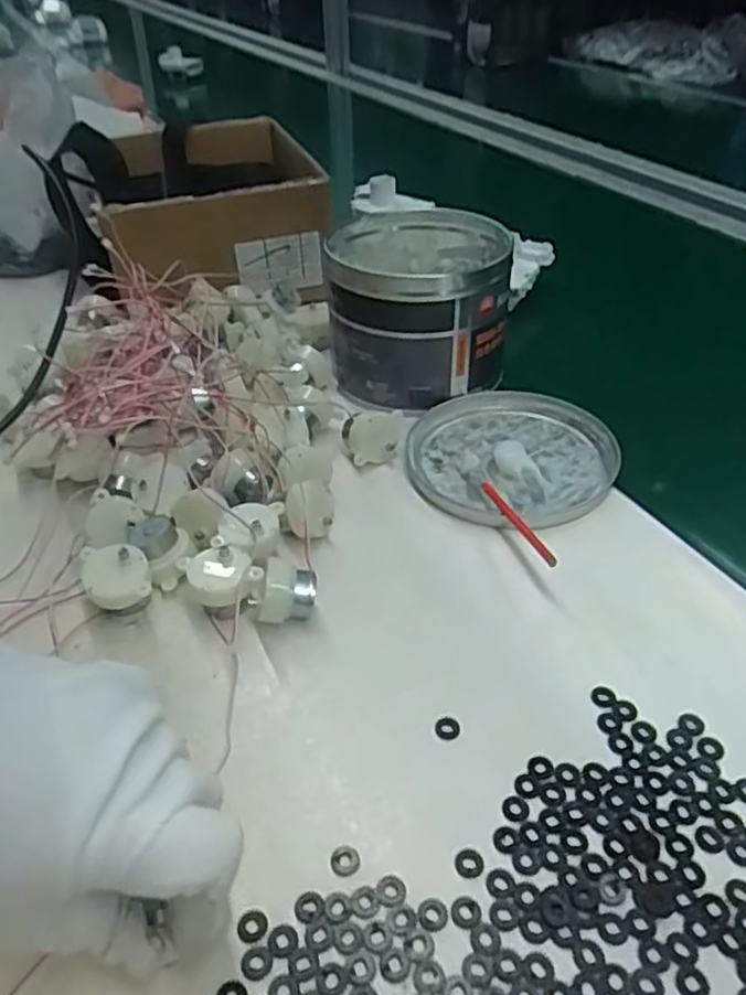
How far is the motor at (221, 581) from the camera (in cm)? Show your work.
Edges: (193, 598), (261, 568)
True size ~ 3.8 cm
Size in the image = sqrt((261 - 193)**2 + (598 - 568)**2) = 74 px
Focal length ~ 730 px
Depth = focal length * true size / size in the image = 730 * 3.8 / 74 = 37.5 cm
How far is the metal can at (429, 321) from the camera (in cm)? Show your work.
Edges: (418, 211), (418, 413)
True size ~ 14.7 cm
Size in the image = 413 - 211 = 202 px
Depth = focal length * true size / size in the image = 730 * 14.7 / 202 = 53.1 cm
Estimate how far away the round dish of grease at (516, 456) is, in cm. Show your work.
Edges: (404, 453), (620, 466)
True size ~ 14.0 cm
Size in the image = sqrt((620 - 404)**2 + (466 - 453)**2) = 216 px
Depth = focal length * true size / size in the image = 730 * 14.0 / 216 = 47.3 cm
